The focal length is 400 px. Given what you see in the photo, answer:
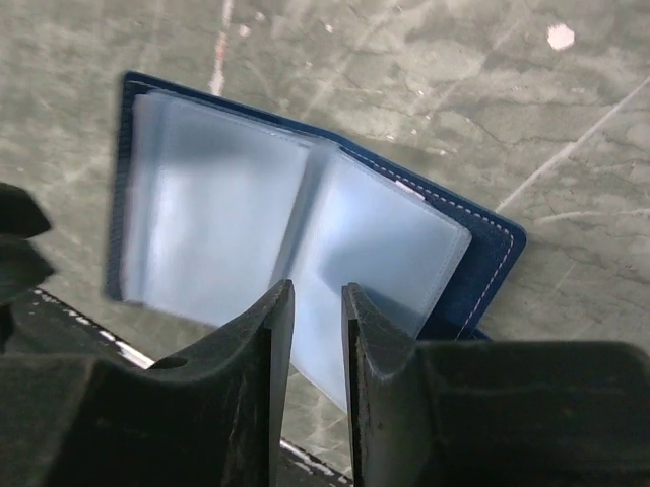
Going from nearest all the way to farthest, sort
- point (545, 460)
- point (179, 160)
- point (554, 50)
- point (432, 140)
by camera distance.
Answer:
point (545, 460) < point (554, 50) < point (432, 140) < point (179, 160)

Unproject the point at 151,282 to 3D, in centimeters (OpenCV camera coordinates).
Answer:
(-8.8, 2.0, 19.4)

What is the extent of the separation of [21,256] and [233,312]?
98 millimetres

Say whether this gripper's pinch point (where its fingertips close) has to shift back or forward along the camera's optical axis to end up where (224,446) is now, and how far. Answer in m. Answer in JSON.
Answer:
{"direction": "back", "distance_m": 0.090}

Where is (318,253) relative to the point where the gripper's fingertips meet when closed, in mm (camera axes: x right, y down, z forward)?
(-3, -12, 17)

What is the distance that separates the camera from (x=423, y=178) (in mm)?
149

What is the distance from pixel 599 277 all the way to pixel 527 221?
0.103 ft

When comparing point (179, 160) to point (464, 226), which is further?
point (179, 160)

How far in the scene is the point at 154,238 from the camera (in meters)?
0.19

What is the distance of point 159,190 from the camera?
0.19 metres

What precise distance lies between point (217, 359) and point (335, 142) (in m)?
0.10

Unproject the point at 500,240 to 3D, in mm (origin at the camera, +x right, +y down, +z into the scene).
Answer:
(61, 0, 144)

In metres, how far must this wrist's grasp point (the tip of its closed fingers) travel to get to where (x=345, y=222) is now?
0.03

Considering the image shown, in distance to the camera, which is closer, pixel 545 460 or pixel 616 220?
pixel 545 460

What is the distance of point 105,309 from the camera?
0.816 feet

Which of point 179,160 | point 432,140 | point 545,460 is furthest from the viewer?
point 179,160

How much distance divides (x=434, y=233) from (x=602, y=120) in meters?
0.06

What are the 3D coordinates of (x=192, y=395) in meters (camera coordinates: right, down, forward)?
(-0.016, 0.017, 0.044)

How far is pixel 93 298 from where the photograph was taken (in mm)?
249

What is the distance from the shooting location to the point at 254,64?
15.9cm

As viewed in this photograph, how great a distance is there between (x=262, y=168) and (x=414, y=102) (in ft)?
0.21

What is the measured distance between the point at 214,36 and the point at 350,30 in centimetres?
5.8

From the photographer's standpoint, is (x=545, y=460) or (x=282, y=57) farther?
(x=282, y=57)

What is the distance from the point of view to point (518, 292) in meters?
0.15

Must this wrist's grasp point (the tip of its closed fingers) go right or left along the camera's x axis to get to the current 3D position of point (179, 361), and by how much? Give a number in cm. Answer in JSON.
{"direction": "left", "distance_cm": 2.5}

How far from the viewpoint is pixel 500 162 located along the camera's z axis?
13.8 cm

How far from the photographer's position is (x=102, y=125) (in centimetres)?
19.9
